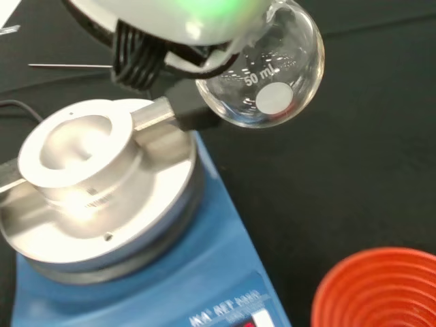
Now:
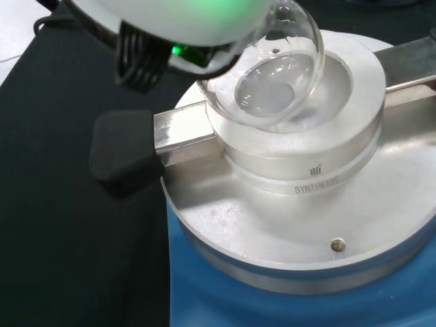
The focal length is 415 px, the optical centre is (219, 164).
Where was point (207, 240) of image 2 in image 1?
[25, 253]
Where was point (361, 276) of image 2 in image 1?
[136, 258]
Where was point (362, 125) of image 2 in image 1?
[115, 156]
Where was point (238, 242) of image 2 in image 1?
[46, 249]
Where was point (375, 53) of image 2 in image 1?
[135, 111]
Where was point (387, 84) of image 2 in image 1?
[137, 129]
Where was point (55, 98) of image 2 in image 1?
out of view
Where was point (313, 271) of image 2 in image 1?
[93, 258]
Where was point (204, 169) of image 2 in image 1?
[29, 205]
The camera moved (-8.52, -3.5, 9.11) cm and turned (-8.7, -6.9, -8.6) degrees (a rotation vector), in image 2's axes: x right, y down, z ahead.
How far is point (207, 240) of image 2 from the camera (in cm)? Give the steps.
Match in image 1: (25, 253)
Lens distortion: small
With the camera's turn undone = (25, 253) rotated by (8.7, 6.9, 8.6) degrees = (80, 162)
Disparity in x = 80 - 207 = -127 px
Pixels from centre = 80 - 219 = -139 px
Depth = (focal length × move right - pixels from centre × move ahead) / disparity = (415 × (-8.52) - (-139) × 9.11) / (-127) = (-3535.8 - (-1266.29)) / (-127) = -2269.51 / (-127) = 17.9 cm
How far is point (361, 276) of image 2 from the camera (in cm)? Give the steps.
Match in image 1: (136, 258)
Lens distortion: small
With the camera's turn undone = (136, 258) rotated by (8.7, 6.9, 8.6) degrees = (180, 183)
Disparity in x = 180 - 361 = -181 px
Pixels from centre = 180 - 219 = -39 px
Depth = (focal length × move right - pixels from centre × move ahead) / disparity = (415 × (-8.52) - (-39) × 9.11) / (-181) = (-3535.8 - (-355.29)) / (-181) = -3180.51 / (-181) = 17.6 cm
